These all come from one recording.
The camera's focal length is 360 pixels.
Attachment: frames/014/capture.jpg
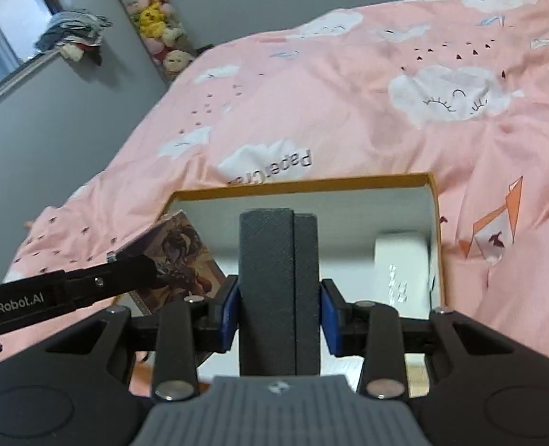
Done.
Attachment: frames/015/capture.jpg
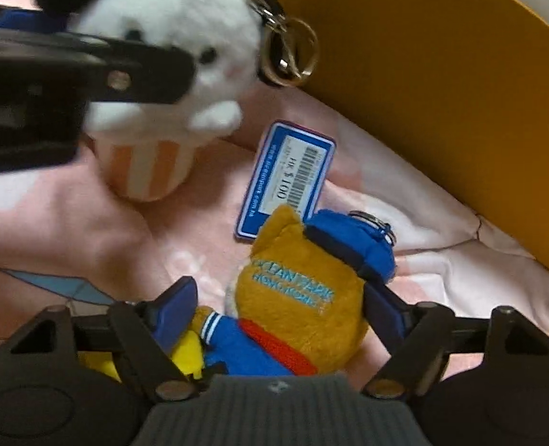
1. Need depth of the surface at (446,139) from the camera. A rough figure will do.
~16 cm
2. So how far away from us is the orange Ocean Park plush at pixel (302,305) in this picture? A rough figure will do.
~13 cm
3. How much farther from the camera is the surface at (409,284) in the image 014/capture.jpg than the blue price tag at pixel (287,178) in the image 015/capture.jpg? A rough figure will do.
17 cm
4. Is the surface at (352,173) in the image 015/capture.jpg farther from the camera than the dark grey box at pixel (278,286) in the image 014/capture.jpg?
yes
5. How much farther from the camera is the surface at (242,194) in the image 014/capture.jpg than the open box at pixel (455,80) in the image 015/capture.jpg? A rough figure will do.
26 cm
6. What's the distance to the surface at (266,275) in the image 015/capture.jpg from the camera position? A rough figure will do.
~14 cm
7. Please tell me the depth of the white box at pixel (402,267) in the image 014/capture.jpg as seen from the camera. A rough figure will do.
~35 cm
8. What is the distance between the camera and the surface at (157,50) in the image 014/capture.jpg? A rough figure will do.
~190 cm
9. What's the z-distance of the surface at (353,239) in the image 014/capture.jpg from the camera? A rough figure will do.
~40 cm
